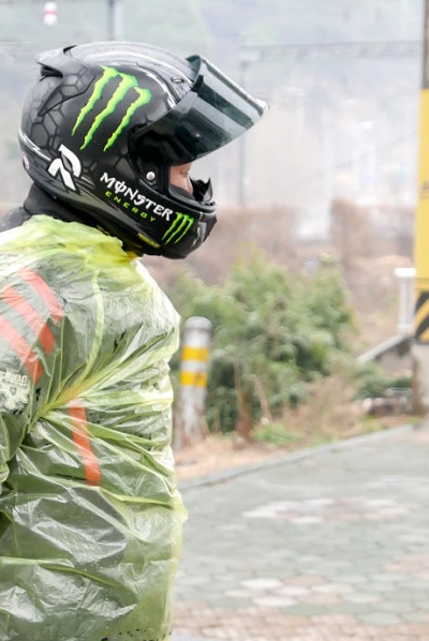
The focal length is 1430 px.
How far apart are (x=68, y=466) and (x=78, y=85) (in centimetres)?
71

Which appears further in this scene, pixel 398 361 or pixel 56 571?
pixel 398 361

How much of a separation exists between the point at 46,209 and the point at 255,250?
36.6 feet

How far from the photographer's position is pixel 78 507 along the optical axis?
254 centimetres

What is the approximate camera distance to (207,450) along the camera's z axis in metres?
11.8

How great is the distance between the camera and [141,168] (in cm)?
265

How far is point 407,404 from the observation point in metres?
12.6

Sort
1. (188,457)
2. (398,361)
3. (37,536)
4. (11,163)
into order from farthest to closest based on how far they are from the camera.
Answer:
(11,163) → (398,361) → (188,457) → (37,536)

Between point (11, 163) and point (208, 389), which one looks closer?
point (208, 389)

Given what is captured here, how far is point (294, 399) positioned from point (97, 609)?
390 inches

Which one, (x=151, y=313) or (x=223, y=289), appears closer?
(x=151, y=313)

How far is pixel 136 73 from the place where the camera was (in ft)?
8.74

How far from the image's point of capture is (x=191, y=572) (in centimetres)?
669

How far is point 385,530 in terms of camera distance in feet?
24.8

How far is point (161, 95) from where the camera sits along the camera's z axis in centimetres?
266

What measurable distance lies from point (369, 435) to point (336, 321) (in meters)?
2.64

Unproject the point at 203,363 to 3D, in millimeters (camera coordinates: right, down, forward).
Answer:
(-96, 369, 12162)

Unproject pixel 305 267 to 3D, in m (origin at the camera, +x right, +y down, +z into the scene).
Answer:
(2.23, -1.31, 35.43)

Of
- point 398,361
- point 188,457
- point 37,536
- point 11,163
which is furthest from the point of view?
point 11,163

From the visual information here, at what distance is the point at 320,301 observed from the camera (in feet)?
44.3

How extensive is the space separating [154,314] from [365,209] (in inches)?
1666

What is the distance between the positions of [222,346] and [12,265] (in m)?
10.4

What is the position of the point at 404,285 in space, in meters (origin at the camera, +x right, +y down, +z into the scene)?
(2.44, -0.45, 18.54)
